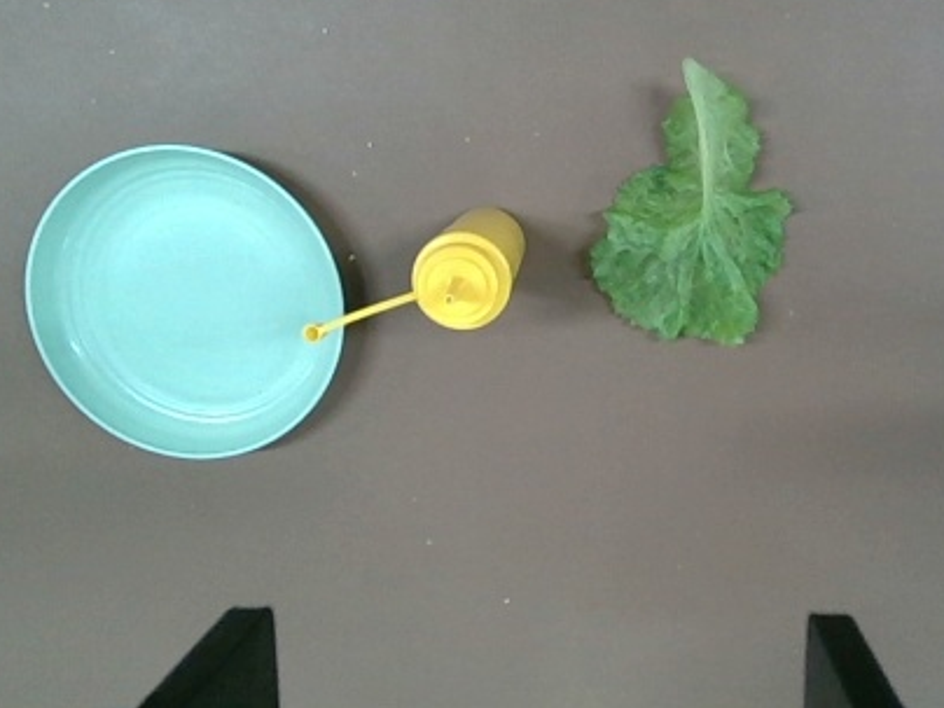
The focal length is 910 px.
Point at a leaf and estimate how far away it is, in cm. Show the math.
Pixel: (688, 253)
Opposite edges: (648, 329), (755, 129)
Span in pixels = √((755 - 648)² + (329 - 129)²) = 227 px
Real span ≈ 13.9 cm
Depth = focal length × real span / span in pixels = 910 × 13.9 / 227 = 55.7 cm
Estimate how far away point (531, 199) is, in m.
0.565
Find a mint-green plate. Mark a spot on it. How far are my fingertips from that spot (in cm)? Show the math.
Where the fingertips would meet: at (549, 634), depth ≈ 16.4 cm
Mint-green plate: at (178, 272), depth ≈ 57.2 cm
Forward = object depth - fingertip depth = 57.2 - 16.4 = 40.8 cm
Right of the fingertips ≈ -26.2 cm
Down from the fingertips ≈ -8.1 cm
Distance = √(forward² + right² + down²) = √(40.8² + (-26.2)² + (-8.1)²) = 49.2 cm
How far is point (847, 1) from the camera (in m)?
0.537
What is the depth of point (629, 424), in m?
0.594
